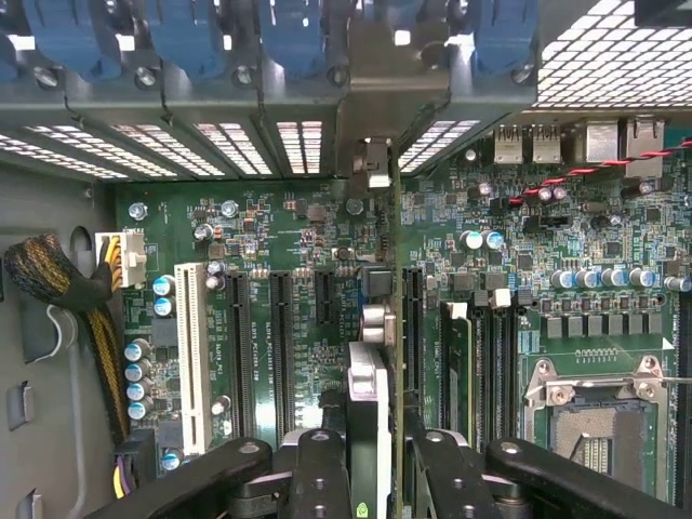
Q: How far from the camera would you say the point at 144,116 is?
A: 9.6 cm
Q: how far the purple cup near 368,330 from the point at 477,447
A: The camera can't see the purple cup from here.
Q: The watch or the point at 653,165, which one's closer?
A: No watch in view, so I can't say.
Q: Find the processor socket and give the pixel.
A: 600,406
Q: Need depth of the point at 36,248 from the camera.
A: 13.0 cm
